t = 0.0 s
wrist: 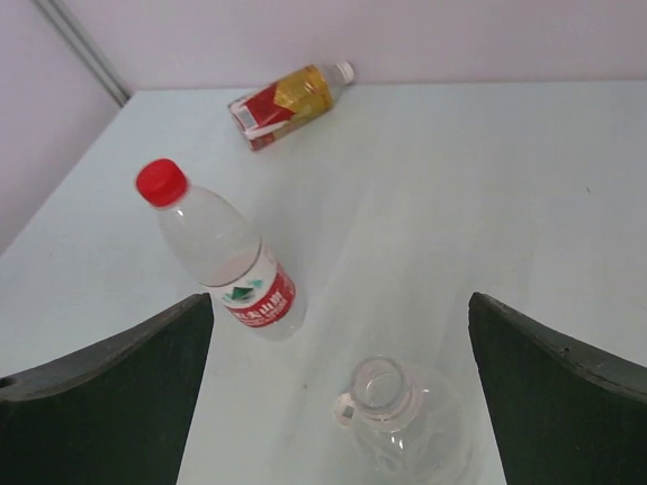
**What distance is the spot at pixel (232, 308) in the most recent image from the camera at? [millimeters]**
395

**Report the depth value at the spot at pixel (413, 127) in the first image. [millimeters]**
582

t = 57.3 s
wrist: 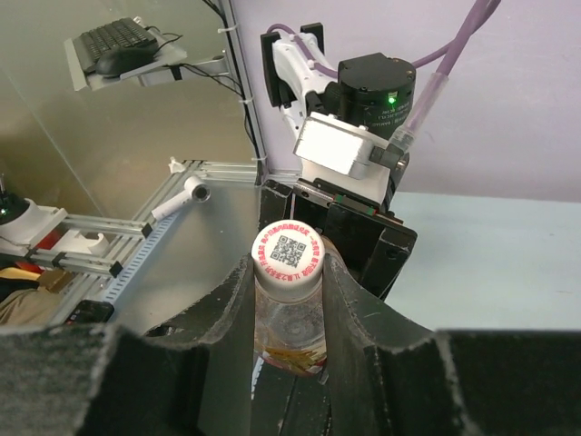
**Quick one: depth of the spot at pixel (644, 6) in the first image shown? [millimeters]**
449

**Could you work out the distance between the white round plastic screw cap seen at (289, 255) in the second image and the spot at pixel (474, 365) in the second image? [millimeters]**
114

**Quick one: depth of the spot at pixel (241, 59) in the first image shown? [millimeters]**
729

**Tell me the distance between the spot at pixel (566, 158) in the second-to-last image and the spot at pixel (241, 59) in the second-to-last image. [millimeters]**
518

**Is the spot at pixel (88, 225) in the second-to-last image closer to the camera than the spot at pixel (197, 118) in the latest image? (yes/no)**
yes

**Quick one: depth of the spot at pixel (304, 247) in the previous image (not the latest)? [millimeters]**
525

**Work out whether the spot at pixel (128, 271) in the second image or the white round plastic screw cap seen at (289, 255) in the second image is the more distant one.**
spot at pixel (128, 271) in the second image

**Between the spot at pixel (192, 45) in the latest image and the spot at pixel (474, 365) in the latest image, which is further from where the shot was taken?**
spot at pixel (192, 45) in the latest image

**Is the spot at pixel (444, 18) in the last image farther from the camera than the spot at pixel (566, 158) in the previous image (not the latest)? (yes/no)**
yes

